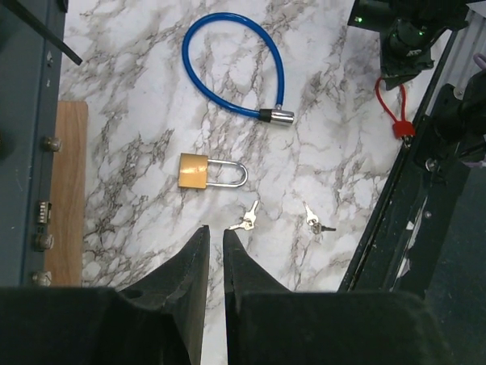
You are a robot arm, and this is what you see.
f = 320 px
Is the gap between the fingertips and the brass padlock at (194, 165) smaller than 20 cm? (yes/no) no
